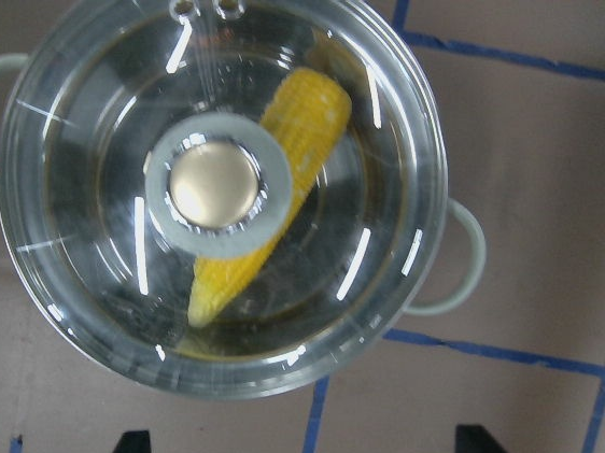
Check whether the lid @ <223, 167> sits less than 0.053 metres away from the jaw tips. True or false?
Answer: false
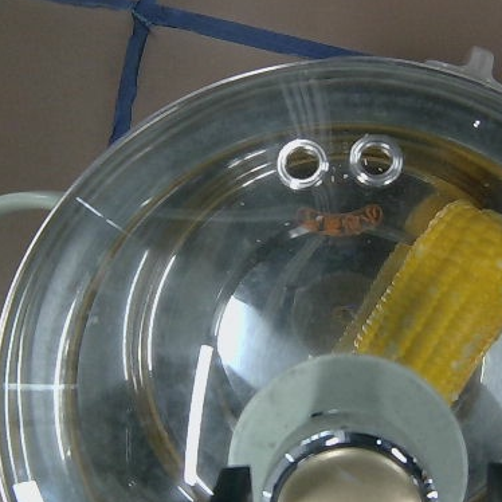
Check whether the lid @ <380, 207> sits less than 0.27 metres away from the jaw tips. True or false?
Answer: true
